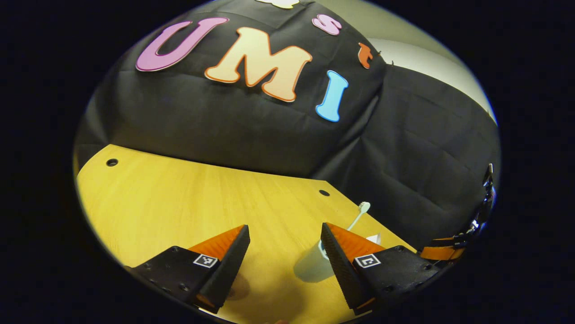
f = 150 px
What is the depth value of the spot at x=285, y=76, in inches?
around 17.0 in
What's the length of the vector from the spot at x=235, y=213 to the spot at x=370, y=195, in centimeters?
around 78.1 cm
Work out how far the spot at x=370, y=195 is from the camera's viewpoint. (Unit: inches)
around 29.9 in
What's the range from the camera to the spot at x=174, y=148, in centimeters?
around 39.4 cm
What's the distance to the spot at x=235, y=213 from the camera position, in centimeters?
around 31.2 cm
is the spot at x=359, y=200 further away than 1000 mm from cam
no
